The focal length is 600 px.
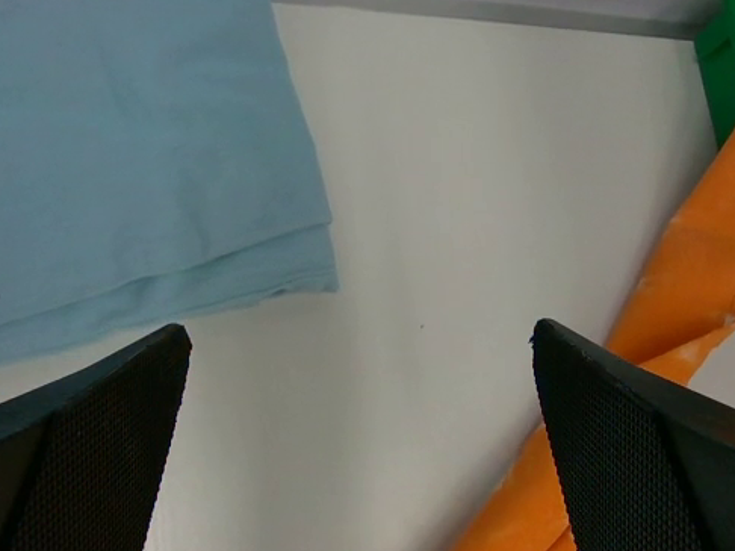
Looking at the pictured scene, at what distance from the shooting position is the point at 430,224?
47.1 cm

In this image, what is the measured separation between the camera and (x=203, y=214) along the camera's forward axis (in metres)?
0.391

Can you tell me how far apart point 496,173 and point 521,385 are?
0.577 feet

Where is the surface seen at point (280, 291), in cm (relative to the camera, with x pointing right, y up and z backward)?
(-6.2, -1.1, -42.3)

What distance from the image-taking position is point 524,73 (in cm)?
53.6

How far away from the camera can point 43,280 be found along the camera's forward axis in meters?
0.356

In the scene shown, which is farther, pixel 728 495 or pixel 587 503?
pixel 587 503

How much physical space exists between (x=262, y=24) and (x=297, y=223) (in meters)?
0.149

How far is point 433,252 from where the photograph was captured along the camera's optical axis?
465 millimetres

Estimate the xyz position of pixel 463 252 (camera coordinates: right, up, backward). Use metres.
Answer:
(0.076, 0.019, -0.472)

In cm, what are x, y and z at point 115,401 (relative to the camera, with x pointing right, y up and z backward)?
(-4.5, -2.3, -10.6)

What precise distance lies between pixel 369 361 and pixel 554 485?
0.152 meters

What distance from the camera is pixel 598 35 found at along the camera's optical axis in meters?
0.573

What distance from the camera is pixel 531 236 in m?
0.493

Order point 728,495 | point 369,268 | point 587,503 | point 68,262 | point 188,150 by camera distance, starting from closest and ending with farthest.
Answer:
point 728,495 → point 587,503 → point 68,262 → point 188,150 → point 369,268

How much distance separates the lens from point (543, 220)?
1.643 ft

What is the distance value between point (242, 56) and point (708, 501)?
0.409 meters

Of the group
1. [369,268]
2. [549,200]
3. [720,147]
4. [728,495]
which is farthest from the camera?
[720,147]

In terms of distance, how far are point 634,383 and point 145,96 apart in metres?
0.372

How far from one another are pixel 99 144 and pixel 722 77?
22.14 inches

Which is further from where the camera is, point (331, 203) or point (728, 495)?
point (331, 203)

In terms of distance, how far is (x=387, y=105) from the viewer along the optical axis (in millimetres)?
488

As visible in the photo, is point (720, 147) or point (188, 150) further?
point (720, 147)
